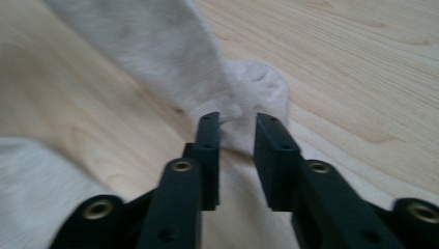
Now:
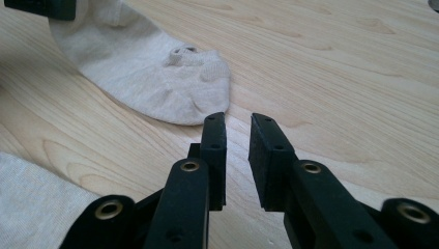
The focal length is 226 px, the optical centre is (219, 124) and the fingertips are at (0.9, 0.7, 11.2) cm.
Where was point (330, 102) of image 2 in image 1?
[430, 113]
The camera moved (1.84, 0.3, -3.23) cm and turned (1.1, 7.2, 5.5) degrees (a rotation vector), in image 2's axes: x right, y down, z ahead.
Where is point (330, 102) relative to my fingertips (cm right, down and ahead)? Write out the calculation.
Same point in image 1: (430, 113)
Lens distortion: small
With the camera's turn undone = (430, 113) rotated by (-1.1, -7.2, -5.5) degrees = (380, 101)
Shift in x = 380 - 330 = 50 px
Pixels from centre = 380 - 219 = 161 px
Depth = (focal length * move right - pixels from centre * move ahead) / shift = (226 * 1.84 - 161 * (-3.23)) / 50 = (415.84 - (-520.03)) / 50 = 935.87 / 50 = 18.7 cm
Right of the camera = (x - centre x) * depth / focal length = (330 - 219) * 18.7 / 226 = 9.2 cm
Down from the camera = (y - centre y) * depth / focal length = (102 - 124) * 18.7 / 226 = -1.8 cm
From the fingertips = (right, down, depth) - fingertips = (9.2, -1.8, 18.7) - (0.9, 0.7, 11.2) = (8.3, -2.5, 7.5) cm
Between the fingers? no
